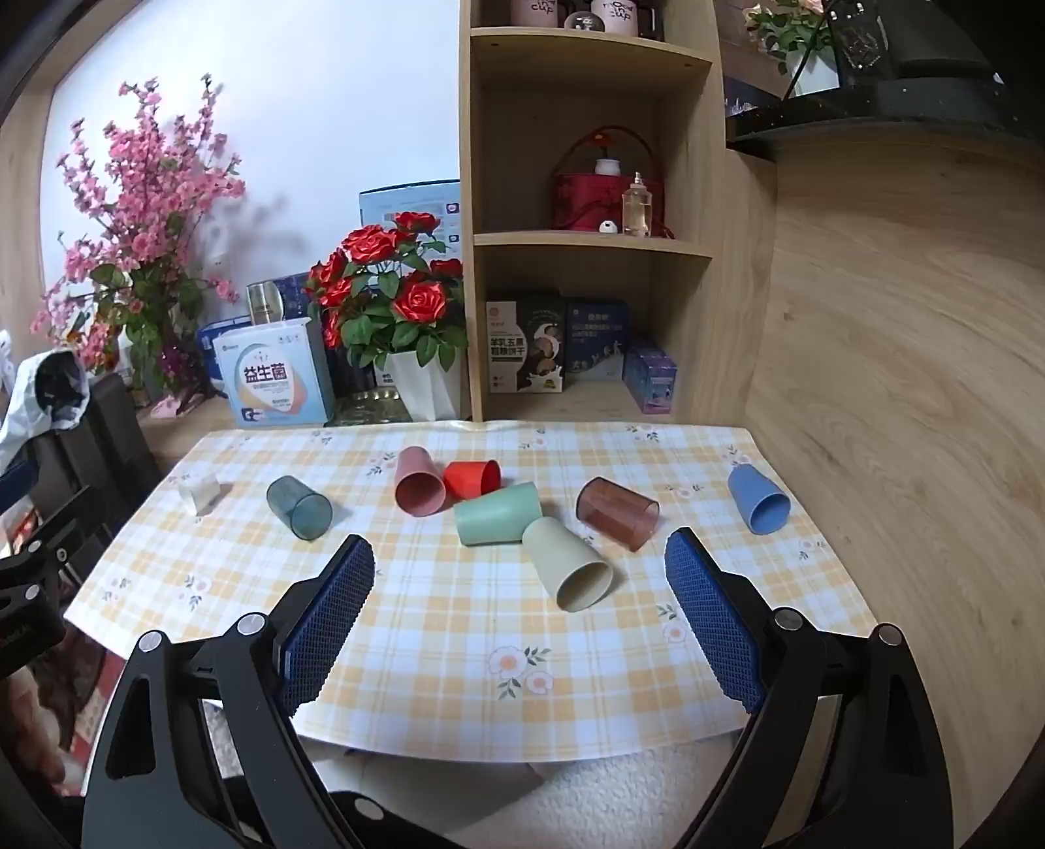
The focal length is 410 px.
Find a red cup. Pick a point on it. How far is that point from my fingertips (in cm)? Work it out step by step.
Where the fingertips would meet: pixel (519, 545), depth ≈ 12.9 cm
Red cup: pixel (466, 482), depth ≈ 55.1 cm
Ahead = object depth - fingertip depth = 55.1 - 12.9 = 42.2 cm
Right of the fingertips ≈ -6.9 cm
Down from the fingertips ≈ 3.0 cm
Total distance = √(ahead² + right² + down²) = √(42.2² + (-6.9)² + 3.0²) = 42.9 cm
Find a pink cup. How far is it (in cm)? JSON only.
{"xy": [422, 494], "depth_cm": 57.6}
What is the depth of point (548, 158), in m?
0.778
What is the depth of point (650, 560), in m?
0.475
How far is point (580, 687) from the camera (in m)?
0.332
